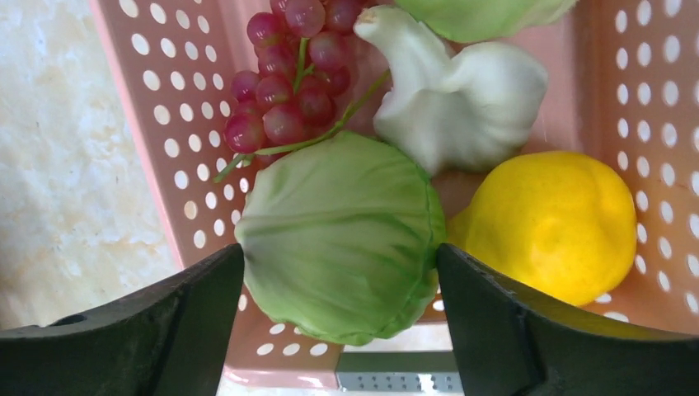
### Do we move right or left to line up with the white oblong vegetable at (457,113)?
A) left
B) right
B

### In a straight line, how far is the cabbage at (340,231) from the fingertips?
1.5 cm

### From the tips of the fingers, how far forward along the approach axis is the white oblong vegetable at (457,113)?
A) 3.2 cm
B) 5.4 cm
B

